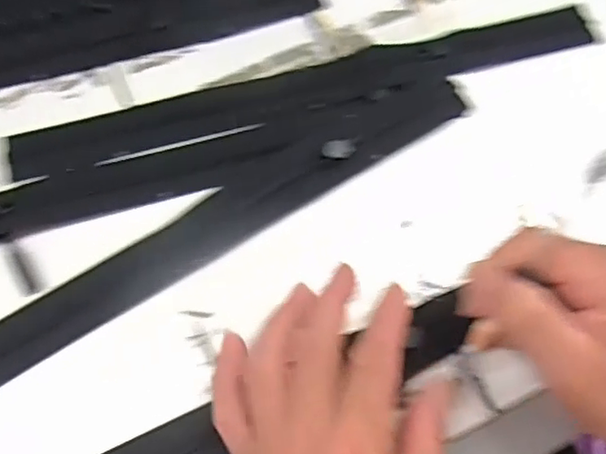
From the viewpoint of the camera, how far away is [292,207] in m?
0.337

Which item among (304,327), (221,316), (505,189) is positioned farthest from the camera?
(505,189)

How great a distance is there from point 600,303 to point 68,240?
256mm

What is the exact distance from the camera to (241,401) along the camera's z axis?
0.872 ft

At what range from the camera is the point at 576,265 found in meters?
0.258

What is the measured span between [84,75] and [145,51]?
0.127 feet

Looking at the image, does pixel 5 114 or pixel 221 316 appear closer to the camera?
pixel 221 316

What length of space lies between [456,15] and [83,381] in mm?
301

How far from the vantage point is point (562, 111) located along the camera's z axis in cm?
36.1

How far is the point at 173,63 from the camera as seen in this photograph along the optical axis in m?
0.373

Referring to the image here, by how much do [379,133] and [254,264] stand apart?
0.104 m

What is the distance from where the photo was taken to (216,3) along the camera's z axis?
0.381 meters

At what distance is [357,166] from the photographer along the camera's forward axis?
1.145 ft

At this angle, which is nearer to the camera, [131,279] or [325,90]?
[131,279]

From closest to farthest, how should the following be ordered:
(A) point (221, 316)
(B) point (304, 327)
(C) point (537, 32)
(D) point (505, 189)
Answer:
(B) point (304, 327) → (A) point (221, 316) → (D) point (505, 189) → (C) point (537, 32)

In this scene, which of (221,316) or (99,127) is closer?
(221,316)

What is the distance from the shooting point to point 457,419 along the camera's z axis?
0.297 m

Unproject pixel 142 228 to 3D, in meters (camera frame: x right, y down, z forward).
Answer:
(-0.087, 0.001, 0.333)

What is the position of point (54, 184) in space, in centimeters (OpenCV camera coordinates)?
(-13.5, -2.3, 33.6)

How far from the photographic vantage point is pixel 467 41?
15.01 inches

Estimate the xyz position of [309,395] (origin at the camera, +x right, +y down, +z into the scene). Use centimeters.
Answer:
(0.3, 6.8, 25.2)

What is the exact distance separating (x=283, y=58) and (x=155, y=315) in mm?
170

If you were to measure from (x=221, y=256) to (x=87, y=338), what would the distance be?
0.079m
